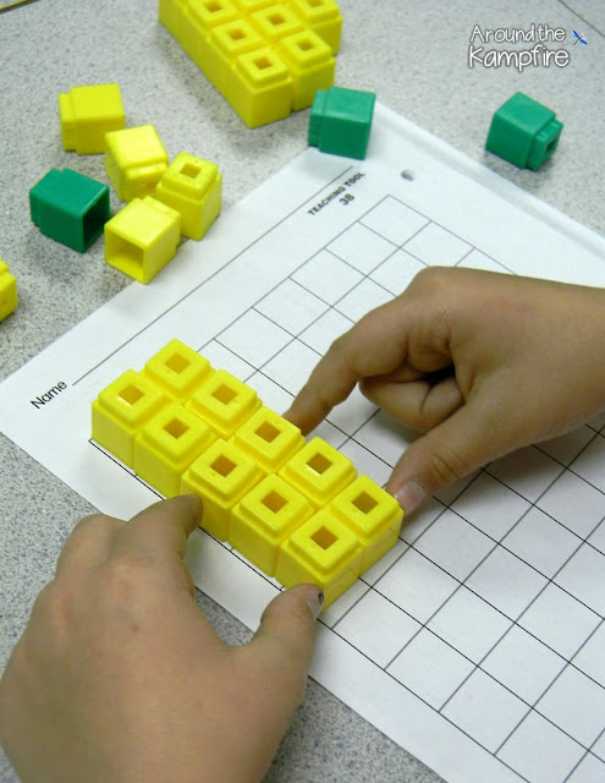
How long is the array of yellow cubes at column 246, row 471 in reality? Roughly is fine.
=> ~9 cm
4.8 cm: is the green cube with square hole at column 523, row 132 wider than that?
=> no
how far away is the single yellow cube at column 267, row 520 from the green interlocking cube at column 70, row 208
Roughly is fine.
=> ~13 cm
Report the depth value at the single yellow cube at column 267, row 520. Roughly is fine.
=> ~42 cm
Can you tell whether the single yellow cube at column 267, row 520 is broader than 4 cm?
=> no
